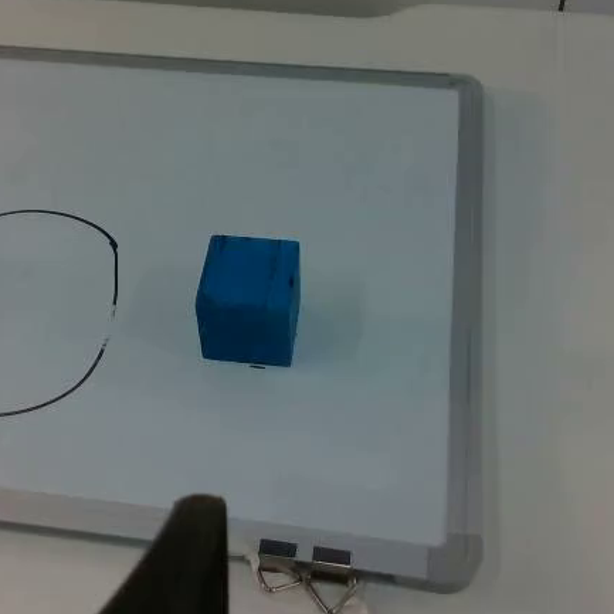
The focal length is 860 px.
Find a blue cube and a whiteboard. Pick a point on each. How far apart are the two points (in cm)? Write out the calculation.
Blue cube: at (247, 298), depth ≈ 43.6 cm
Whiteboard: at (131, 160), depth ≈ 59.1 cm
Difference in the image plane ≈ 12.8 cm
Depth difference = 59.1 - 43.6 = 15.5 cm
Distance = √(difference in the image plane² + depth difference²) = √(12.8² + 15.5²) = 20.1 cm
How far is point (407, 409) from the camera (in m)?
0.450
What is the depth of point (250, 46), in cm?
68.8
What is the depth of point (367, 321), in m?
0.490
